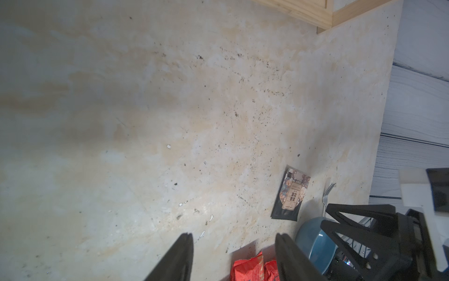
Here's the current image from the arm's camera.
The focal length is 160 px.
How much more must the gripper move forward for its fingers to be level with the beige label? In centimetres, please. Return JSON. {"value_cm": 15.2}
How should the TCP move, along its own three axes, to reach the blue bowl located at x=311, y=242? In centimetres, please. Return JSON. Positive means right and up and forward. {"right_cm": 15.4, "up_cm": -19.5, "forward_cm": 12.9}
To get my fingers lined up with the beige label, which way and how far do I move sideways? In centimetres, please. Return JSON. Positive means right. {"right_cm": 10.9}
